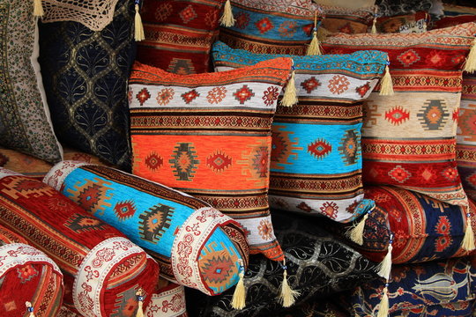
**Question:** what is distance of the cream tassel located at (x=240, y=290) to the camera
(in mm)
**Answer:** About 1496 mm from the camera.

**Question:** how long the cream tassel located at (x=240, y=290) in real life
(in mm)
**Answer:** Probably 97 mm.

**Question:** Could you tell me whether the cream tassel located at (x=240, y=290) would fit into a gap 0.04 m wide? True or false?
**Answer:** True

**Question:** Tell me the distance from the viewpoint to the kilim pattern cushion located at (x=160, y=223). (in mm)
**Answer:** It's about 1459 mm away.

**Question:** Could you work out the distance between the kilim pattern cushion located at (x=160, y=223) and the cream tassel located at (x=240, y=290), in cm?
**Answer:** I get 20.9 cm.

